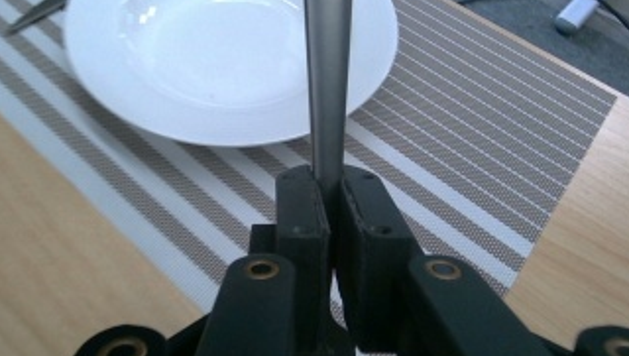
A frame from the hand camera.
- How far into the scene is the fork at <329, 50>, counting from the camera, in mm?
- 80mm
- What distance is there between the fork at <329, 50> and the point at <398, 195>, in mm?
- 189mm
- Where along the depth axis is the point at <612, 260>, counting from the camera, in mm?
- 256mm
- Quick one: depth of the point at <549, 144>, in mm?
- 293mm
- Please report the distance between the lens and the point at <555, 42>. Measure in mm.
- 1153mm
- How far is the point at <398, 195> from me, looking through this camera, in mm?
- 261mm
